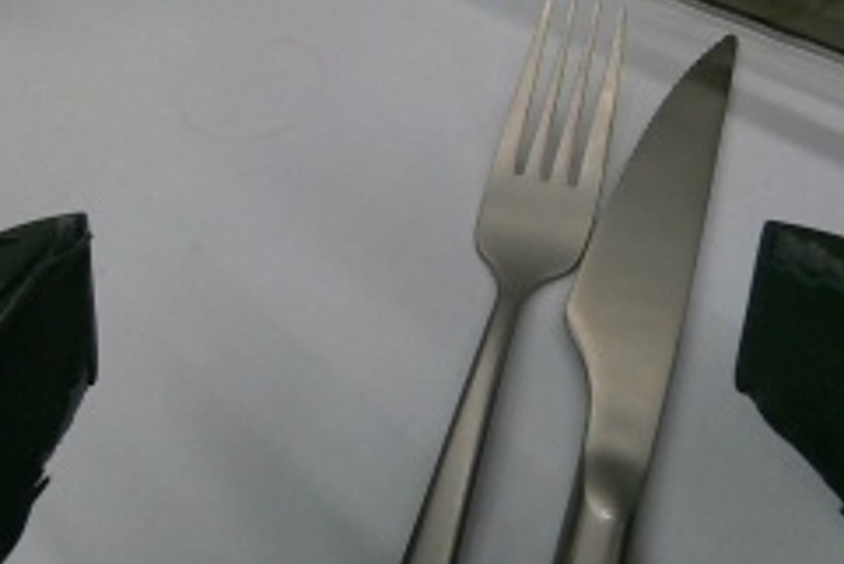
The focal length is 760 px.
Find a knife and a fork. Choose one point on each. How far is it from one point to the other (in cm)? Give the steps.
Knife: pixel (635, 274), depth: about 14.8 cm
Fork: pixel (537, 211), depth: about 16.2 cm
Offset across the image: about 2.0 cm
Depth offset = 16.2 - 14.8 = 1.4 cm
Straight-line distance = sqrt(offset across the image^2 + depth offset^2) = sqrt(2.0^2 + 1.4^2) = 2.4 cm
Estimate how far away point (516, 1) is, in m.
0.207
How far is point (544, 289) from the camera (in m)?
0.151
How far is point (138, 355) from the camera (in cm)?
15.3
